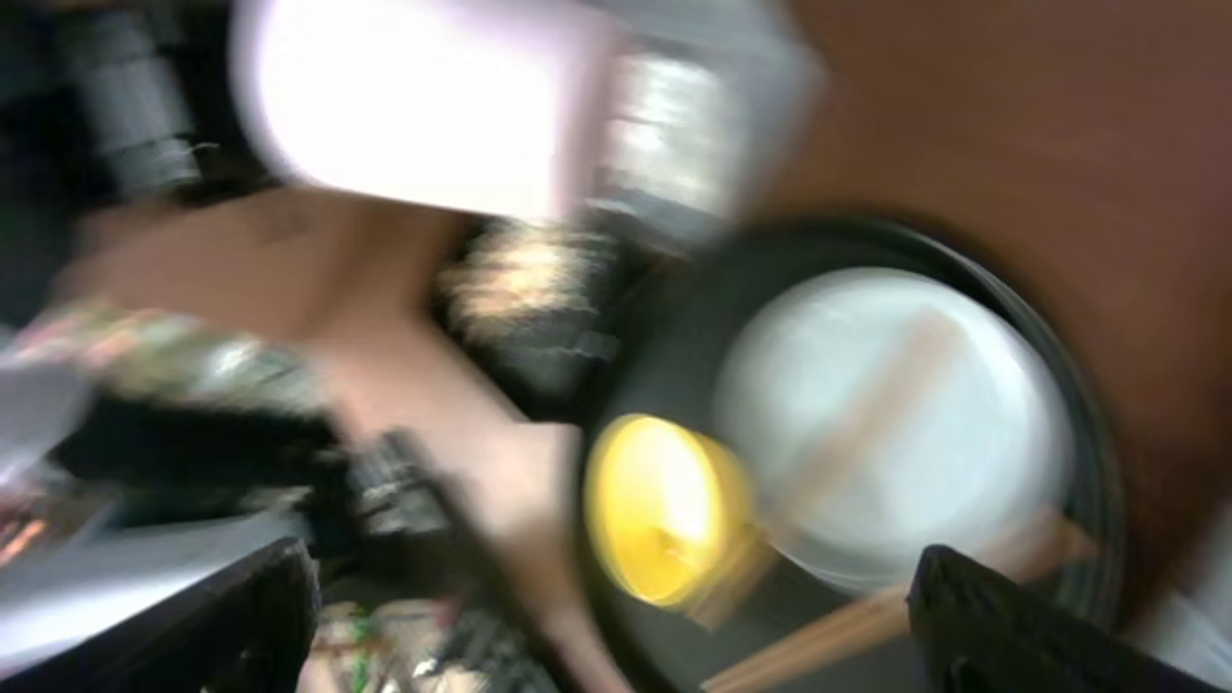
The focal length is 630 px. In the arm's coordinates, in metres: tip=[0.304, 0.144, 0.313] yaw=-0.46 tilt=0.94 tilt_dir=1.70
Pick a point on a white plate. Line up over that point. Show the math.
White plate: pixel (959, 474)
Spot straight below the gripper: (976, 554)
Error right in the picture ≈ -0.001 m
Error up in the picture ≈ 0.043 m
Picture right, in the arm's axes = (cos(yaw), sin(yaw)) = (cos(-0.46), sin(-0.46)) = (0.896, -0.444)
Picture up, in the arm's axes = (-sin(yaw), cos(yaw)) = (0.444, 0.896)
Move = error right * picture right + error up * picture up = -0.001 * (0.896, -0.444) + 0.043 * (0.444, 0.896) = (0.018, 0.039) m
Target = tip + move = (0.304, 0.144) + (0.018, 0.039) = (0.322, 0.183) m
Length of the move = sqrt(0.018^2 + 0.039^2) = 0.043 m
Lined up before moving (within 0.02 m)? 0.043 >= 0.02, so no
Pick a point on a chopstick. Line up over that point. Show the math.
Chopstick: pixel (930, 345)
Spot straight below the gripper: (976, 554)
Error right in the picture ≈ -0.006 m
Error up in the picture ≈ 0.120 m
Picture right, in the arm's axes = (cos(yaw), sin(yaw)) = (cos(-0.46), sin(-0.46)) = (0.896, -0.444)
Picture up, in the arm's axes = (-sin(yaw), cos(yaw)) = (0.444, 0.896)
Move = error right * picture right + error up * picture up = -0.006 * (0.896, -0.444) + 0.120 * (0.444, 0.896) = (0.048, 0.110) m
Target = tip + move = (0.304, 0.144) + (0.048, 0.110) = (0.352, 0.254) m
Length of the move = sqrt(0.048^2 + 0.110^2) = 0.120 m
Lined up before moving (within 0.02 m)? 0.120 >= 0.02, so no
